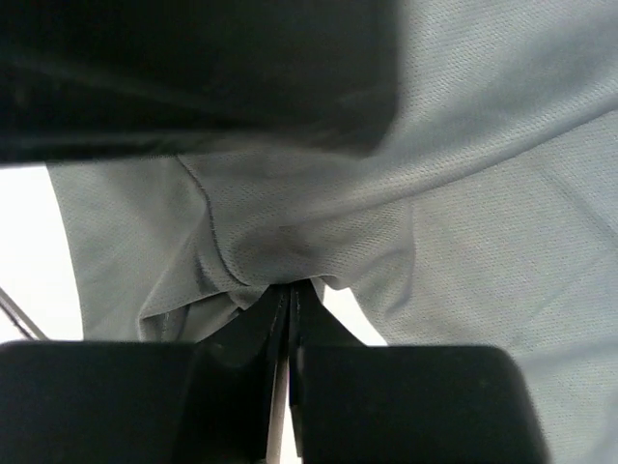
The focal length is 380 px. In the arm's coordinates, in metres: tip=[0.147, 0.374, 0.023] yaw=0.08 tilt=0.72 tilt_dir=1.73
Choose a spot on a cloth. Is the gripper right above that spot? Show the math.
Cloth: at (470, 232)
Where the gripper would land: (295, 274)
Offset right in the image ≈ 0.071 m
Offset up in the image ≈ 0.018 m
Image right, in the arm's axes = (cos(yaw), sin(yaw)) = (cos(0.08), sin(0.08)) = (0.997, 0.080)
Image up, in the arm's axes = (-sin(yaw), cos(yaw)) = (-0.080, 0.997)
Move = offset right · image right + offset up · image up = 0.071 · (0.997, 0.080) + 0.018 · (-0.080, 0.997) = (0.069, 0.024) m
New position = tip + move = (0.147, 0.374) + (0.069, 0.024) = (0.216, 0.398) m
Length of the move = √(0.069² + 0.024²) = 0.073 m
Lined up (within 0.02 m)? 0.073 ≥ 0.02, so no
